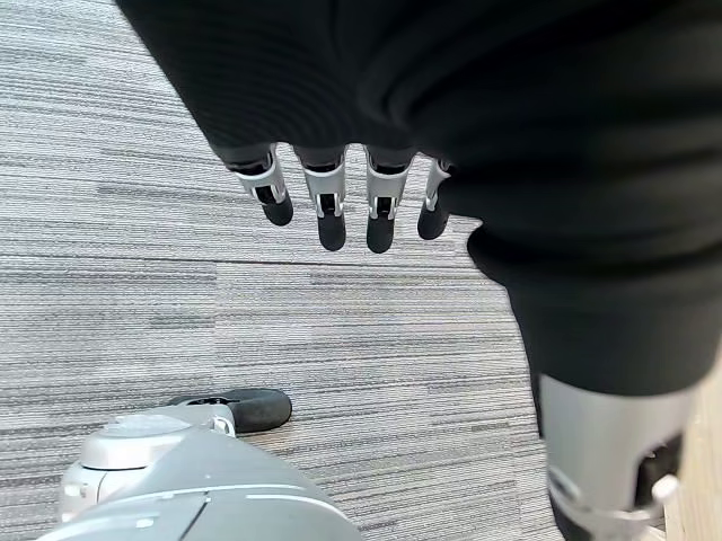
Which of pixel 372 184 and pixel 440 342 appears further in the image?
pixel 440 342

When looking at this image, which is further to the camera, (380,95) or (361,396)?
(361,396)

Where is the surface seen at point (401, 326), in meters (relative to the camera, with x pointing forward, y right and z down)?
(0.636, 0.058, 0.064)

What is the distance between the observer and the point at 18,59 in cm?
51.6

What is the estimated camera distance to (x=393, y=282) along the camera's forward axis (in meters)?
0.64

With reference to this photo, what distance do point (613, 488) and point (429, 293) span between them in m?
0.60

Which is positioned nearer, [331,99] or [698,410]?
[331,99]

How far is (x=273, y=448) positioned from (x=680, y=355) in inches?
22.55

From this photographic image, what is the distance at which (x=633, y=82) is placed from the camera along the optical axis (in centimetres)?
4.0

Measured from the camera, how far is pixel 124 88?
0.56m

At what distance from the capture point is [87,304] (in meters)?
0.50

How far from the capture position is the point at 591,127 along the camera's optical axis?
44mm

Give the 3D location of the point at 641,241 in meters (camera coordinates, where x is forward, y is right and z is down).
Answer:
(0.050, 0.039, -0.007)

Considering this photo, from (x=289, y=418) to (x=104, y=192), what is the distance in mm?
443

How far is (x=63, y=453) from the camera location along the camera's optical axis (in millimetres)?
472

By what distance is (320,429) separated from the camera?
0.57 m

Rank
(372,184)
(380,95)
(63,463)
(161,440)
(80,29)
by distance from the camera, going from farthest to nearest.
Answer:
(80,29) > (63,463) > (161,440) > (372,184) > (380,95)

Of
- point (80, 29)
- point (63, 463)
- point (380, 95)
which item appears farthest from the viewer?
point (80, 29)

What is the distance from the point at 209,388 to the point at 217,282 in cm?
16.2

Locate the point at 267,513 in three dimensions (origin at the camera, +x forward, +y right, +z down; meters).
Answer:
(0.134, -0.038, 0.085)

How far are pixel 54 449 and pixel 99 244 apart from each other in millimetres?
287

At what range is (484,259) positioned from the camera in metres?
0.07

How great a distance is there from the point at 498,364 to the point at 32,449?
744 mm
